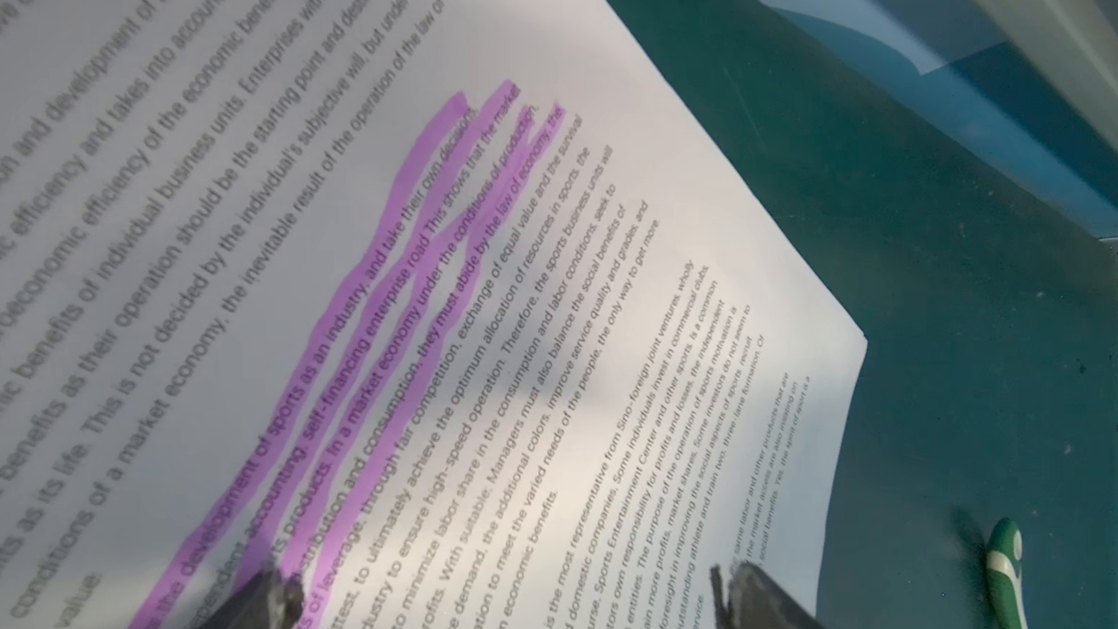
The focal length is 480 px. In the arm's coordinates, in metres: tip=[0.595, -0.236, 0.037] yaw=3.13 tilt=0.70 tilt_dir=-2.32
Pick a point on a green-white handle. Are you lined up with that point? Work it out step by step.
Green-white handle: pixel (1003, 548)
Spot straight below the gripper: (455, 528)
Offset right in the picture ≈ 0.328 m
Offset up in the picture ≈ -0.073 m
Picture right, in the arm's axes = (cos(yaw), sin(yaw)) = (cos(3.13), sin(3.13)) = (-1.000, 0.012)
Picture up, in the arm's axes = (-sin(yaw), cos(yaw)) = (-0.012, -1.000)
Move = offset right × picture right + offset up × picture up = 0.328 × (-1.000, 0.012) + (-0.073) × (-0.012, -1.000) = (-0.327, 0.077) m
Target = tip + move = (0.595, -0.236) + (-0.327, 0.077) = (0.268, -0.159) m
Distance to move = √((-0.327)² + 0.077²) = 0.336 m
Lined up (within 0.02 m)? 0.336 ≥ 0.02, so no
